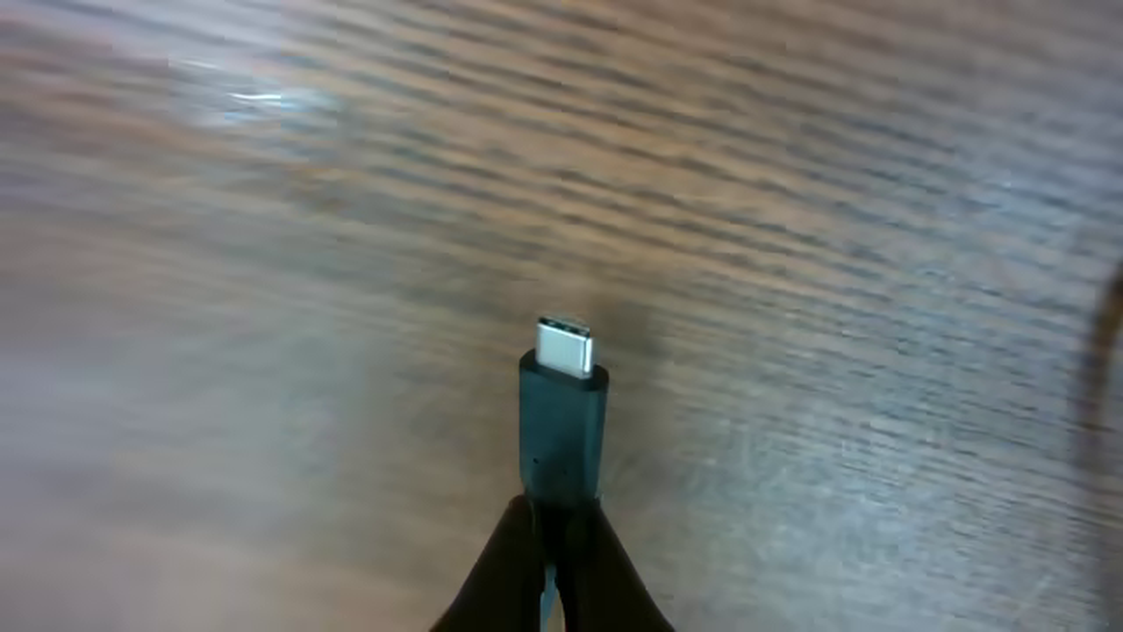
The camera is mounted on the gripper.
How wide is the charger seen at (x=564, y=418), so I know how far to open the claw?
1.2 cm.
